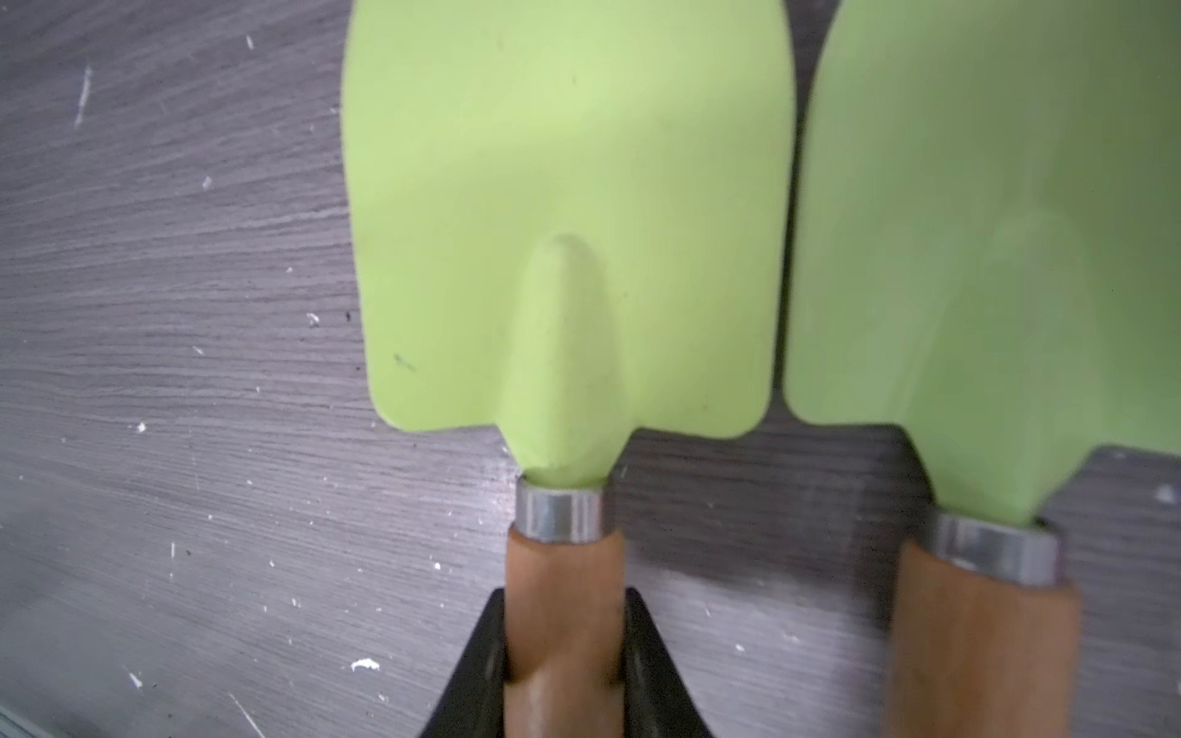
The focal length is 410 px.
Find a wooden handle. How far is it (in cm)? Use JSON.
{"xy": [563, 582], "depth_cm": 7.2}
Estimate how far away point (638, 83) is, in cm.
6.8
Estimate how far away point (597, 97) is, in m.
0.07
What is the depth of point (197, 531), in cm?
18.1
